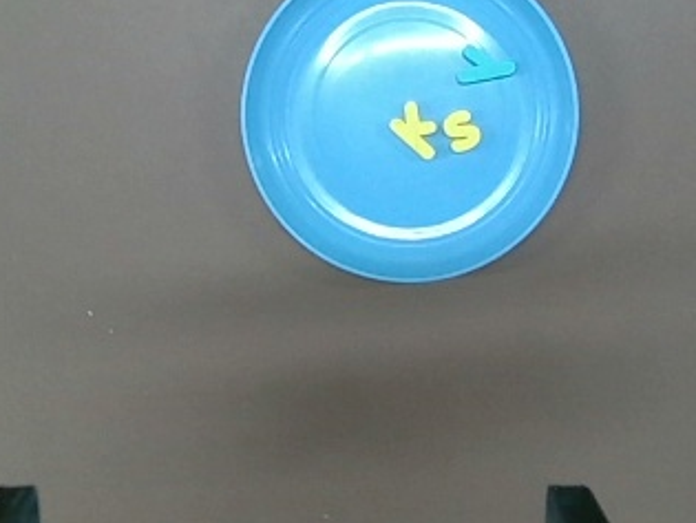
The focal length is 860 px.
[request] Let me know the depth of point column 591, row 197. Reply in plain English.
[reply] The depth is 20.6 inches.
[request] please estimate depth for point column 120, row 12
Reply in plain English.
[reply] 20.4 inches from the camera.
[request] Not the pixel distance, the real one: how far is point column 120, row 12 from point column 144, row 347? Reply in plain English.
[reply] About 8.4 inches.
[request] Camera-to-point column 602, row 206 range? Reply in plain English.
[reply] Point column 602, row 206 sits about 20.6 inches away.
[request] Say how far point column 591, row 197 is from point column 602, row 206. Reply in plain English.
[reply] I get 0.3 inches.
